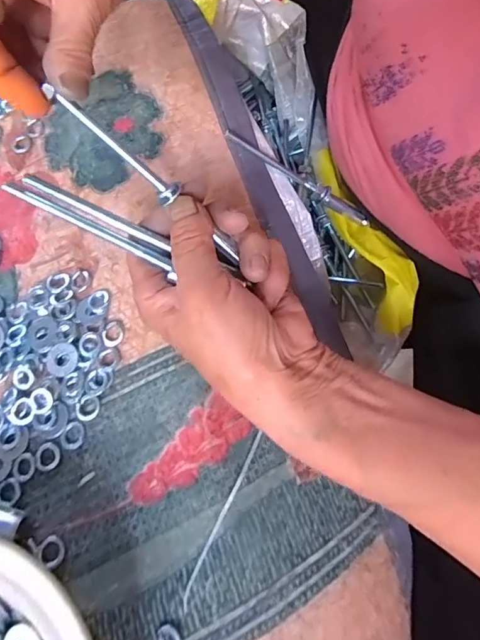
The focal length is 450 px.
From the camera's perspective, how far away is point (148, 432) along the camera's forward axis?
11.08 inches

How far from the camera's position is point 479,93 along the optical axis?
195 millimetres

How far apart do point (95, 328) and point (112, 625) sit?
0.14 metres

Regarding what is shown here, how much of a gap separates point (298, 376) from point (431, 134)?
0.15m

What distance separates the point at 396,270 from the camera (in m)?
0.34

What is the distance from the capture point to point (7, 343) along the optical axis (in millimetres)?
292

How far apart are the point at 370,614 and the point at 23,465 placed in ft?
0.64

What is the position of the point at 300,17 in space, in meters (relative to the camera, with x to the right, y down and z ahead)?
(0.058, -0.296, 0.365)

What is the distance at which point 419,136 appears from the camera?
0.24 meters

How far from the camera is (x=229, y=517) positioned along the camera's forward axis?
272 millimetres

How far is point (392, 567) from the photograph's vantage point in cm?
29.3

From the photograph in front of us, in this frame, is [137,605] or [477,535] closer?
[477,535]

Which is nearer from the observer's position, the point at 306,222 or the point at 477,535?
the point at 477,535

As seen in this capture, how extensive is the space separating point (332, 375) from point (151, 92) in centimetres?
24.0

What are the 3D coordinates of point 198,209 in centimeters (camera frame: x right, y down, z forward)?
(-2.2, -6.3, 23.3)

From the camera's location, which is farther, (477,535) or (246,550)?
(246,550)

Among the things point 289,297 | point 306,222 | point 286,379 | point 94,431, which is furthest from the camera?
point 306,222

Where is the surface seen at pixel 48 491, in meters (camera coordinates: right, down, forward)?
(-0.100, 0.079, 0.284)

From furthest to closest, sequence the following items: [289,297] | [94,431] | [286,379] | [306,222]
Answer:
[306,222], [94,431], [289,297], [286,379]

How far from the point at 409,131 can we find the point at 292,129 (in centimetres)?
19.3

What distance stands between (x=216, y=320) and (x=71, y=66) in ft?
0.48

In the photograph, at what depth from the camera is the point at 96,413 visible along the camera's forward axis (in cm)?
28.6

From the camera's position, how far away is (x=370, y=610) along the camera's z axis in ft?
0.91
